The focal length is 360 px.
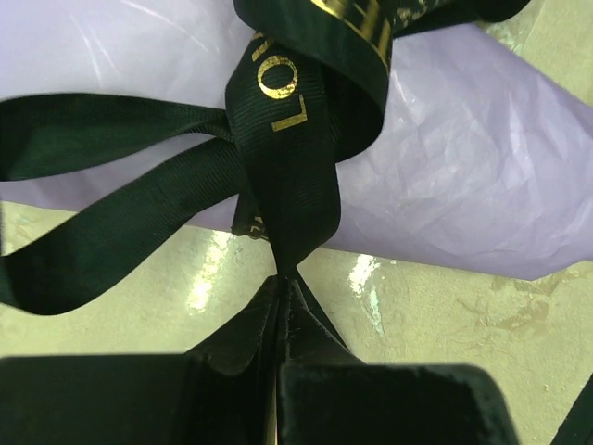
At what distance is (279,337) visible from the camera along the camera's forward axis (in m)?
0.087

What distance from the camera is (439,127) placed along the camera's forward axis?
0.381 feet

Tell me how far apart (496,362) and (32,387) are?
0.667 ft

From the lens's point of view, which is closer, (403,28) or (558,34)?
(403,28)

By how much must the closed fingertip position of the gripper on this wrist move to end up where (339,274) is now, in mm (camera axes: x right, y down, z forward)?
(26, -1, 25)

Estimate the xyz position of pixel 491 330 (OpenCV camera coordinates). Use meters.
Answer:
(0.095, 0.053, 0.180)

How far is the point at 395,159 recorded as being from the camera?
0.117 m

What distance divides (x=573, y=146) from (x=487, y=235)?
0.042 m

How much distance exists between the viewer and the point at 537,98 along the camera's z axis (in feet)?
0.407

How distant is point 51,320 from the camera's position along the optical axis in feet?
0.590

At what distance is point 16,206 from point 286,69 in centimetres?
15.7

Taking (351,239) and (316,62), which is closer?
(316,62)

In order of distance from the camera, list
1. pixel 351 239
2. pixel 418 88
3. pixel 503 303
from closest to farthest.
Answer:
pixel 418 88
pixel 351 239
pixel 503 303

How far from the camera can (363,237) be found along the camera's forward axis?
13.2 cm

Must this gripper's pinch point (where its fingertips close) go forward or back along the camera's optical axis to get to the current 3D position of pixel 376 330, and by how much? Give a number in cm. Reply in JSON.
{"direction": "forward", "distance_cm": 3.2}

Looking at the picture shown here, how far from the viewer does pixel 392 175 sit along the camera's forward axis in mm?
119

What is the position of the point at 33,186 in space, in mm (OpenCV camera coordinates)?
(-91, -13, 120)

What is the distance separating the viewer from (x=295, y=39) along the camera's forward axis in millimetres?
81

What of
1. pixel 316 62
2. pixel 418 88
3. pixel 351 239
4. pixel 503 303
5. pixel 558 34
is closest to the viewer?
pixel 316 62

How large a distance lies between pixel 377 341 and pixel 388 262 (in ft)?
0.135

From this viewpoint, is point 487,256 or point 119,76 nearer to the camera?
point 119,76

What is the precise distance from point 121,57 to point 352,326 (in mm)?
146

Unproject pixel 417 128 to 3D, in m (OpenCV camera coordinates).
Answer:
(0.037, -0.031, 0.115)

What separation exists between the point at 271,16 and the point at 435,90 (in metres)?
0.059

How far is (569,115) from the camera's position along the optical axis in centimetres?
12.7

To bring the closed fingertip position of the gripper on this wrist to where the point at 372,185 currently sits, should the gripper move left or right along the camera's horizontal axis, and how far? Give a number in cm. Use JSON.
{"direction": "right", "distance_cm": 3.1}

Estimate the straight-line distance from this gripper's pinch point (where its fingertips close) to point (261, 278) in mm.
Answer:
28
